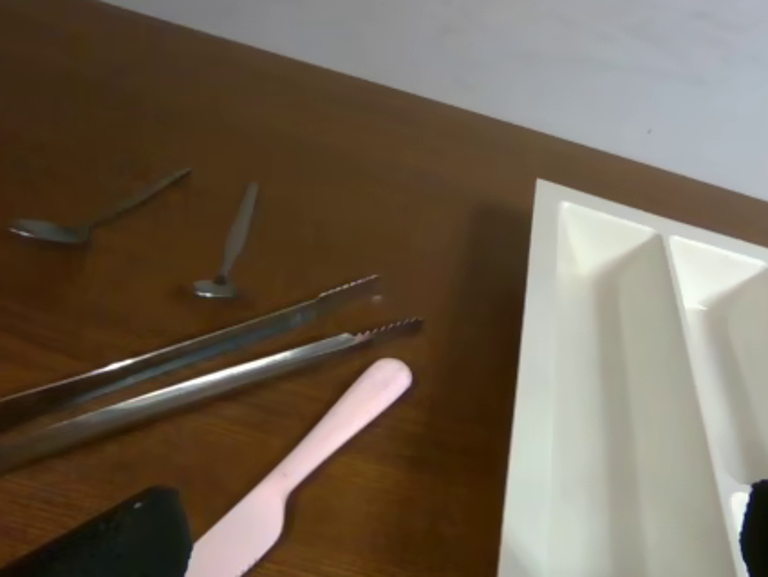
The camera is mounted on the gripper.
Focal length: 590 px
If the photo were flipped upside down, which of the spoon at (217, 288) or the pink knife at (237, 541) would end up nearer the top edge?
The pink knife
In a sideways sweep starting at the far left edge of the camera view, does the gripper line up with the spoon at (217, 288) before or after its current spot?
Before
